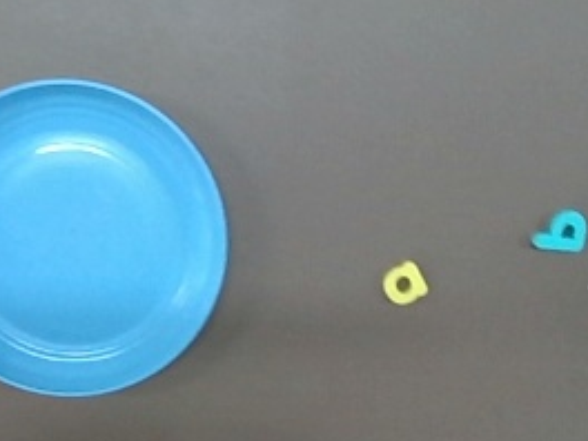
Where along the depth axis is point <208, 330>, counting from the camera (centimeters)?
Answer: Somewhere near 56.5cm.
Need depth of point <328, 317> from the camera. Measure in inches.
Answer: Roughly 22.7in from the viewpoint.
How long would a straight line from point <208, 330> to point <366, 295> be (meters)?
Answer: approx 0.106m
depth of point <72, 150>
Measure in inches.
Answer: 21.1in from the camera.
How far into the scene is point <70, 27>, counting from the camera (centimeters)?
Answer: About 53.2cm from the camera.
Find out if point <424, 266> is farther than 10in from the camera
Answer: Yes.
